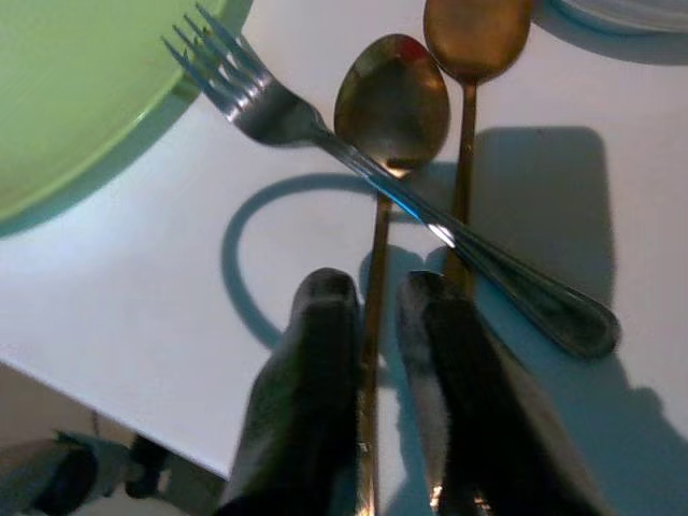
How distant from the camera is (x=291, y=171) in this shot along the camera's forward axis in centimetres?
15.1

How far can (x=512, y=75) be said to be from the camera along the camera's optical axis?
154 millimetres

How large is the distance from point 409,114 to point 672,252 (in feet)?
0.305

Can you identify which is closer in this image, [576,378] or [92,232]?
[576,378]

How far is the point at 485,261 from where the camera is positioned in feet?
0.438

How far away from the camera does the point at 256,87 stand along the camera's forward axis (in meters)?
0.163

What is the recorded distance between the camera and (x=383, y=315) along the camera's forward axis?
0.437 ft

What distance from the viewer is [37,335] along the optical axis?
14.4cm

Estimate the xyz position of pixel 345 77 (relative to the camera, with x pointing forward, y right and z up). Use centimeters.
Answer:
(15.7, 0.0, 6.4)

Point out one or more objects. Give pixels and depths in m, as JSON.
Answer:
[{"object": "bronze spoon", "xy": [390, 118], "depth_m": 0.147}, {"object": "silver fork", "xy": [269, 106], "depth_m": 0.159}]

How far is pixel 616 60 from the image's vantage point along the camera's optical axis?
0.152 meters

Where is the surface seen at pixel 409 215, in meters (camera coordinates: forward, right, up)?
(0.141, 0.021, 0.012)

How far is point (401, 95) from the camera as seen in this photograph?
149 mm

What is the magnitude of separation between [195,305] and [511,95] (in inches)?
5.13

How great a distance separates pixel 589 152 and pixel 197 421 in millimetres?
154
